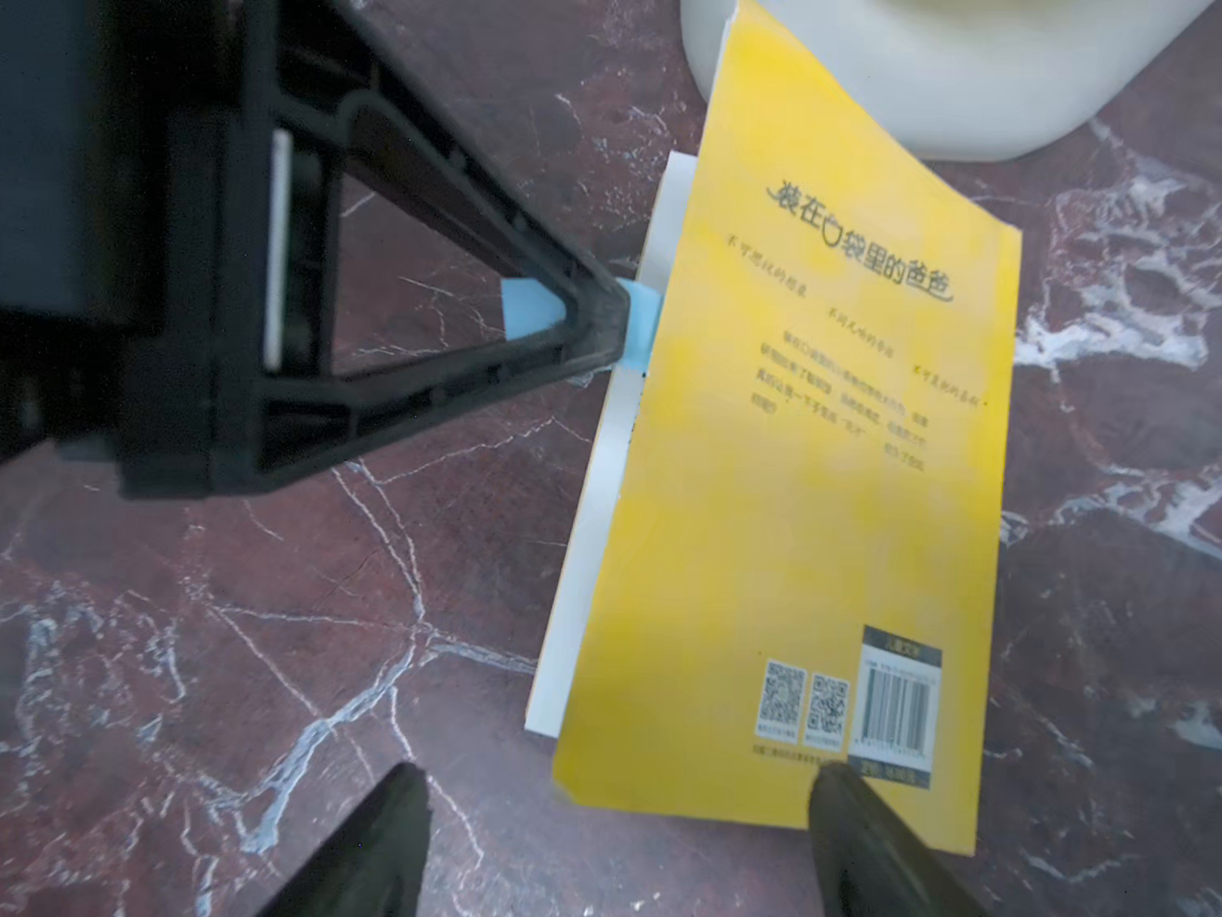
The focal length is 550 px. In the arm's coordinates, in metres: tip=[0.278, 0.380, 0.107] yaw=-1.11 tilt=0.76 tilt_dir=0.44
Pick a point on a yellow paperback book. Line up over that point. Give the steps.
Yellow paperback book: at (795, 506)
Spot straight below the gripper: (617, 762)
Error right in the picture ~ 0.050 m
Error up in the picture ~ 0.059 m
Picture right, in the arm's axes = (cos(yaw), sin(yaw)) = (cos(-1.11), sin(-1.11)) = (0.445, -0.896)
Picture up, in the arm's axes = (-sin(yaw), cos(yaw)) = (0.896, 0.445)
Move = error right * picture right + error up * picture up = 0.050 * (0.445, -0.896) + 0.059 * (0.896, 0.445) = (0.075, -0.019) m
New position = tip + move = (0.278, 0.380) + (0.075, -0.019) = (0.353, 0.361) m
Length of the move = sqrt(0.075**2 + (-0.019)**2) = 0.077 m
Lined up before the move (within 0.02 m)? 0.077 >= 0.02, so no
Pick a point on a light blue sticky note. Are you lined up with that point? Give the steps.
Light blue sticky note: at (642, 325)
Spot straight below the gripper: (617, 762)
Error right in the picture ~ 0.005 m
Error up in the picture ~ 0.093 m
Picture right, in the arm's axes = (cos(yaw), sin(yaw)) = (cos(-1.11), sin(-1.11)) = (0.445, -0.896)
Picture up, in the arm's axes = (-sin(yaw), cos(yaw)) = (0.896, 0.445)
Move = error right * picture right + error up * picture up = 0.005 * (0.445, -0.896) + 0.093 * (0.896, 0.445) = (0.086, 0.037) m
New position = tip + move = (0.278, 0.380) + (0.086, 0.037) = (0.364, 0.417) m
Length of the move = sqrt(0.086**2 + 0.037**2) = 0.094 m
Lined up (within 0.02 m)? 0.094 >= 0.02, so no
